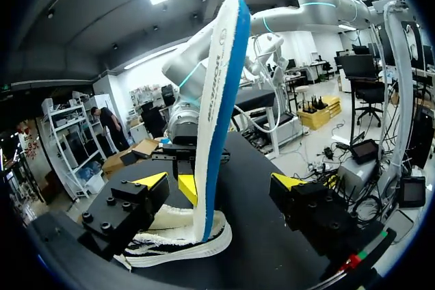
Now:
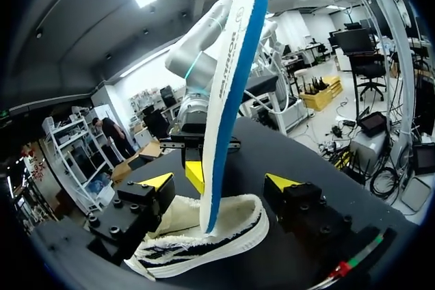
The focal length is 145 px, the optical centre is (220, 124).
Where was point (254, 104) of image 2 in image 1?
[251, 116]
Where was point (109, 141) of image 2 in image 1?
[105, 131]
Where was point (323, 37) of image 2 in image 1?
[329, 56]
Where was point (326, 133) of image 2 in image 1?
[318, 153]
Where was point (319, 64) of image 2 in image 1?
[322, 82]
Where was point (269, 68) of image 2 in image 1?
[270, 81]
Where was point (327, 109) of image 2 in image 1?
[322, 129]
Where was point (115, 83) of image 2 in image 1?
[118, 74]
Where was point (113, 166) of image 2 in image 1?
[106, 156]
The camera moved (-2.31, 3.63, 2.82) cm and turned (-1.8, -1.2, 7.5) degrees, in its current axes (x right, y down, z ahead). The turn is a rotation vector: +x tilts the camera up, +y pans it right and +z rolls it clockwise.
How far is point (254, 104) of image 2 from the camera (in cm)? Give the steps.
Match in image 1: (251, 116)
Lens distortion: small
Without the rotation = (251, 116) rotated by (1.8, 1.2, -7.5) degrees = (253, 107)
Parallax in y = 107 - 104 = 3 px, too small to triangulate
Depth by eye: about 218.1 cm
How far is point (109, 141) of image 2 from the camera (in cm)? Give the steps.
Match in image 1: (105, 131)
Lens distortion: too large to triangulate
Depth by eye: about 285.5 cm
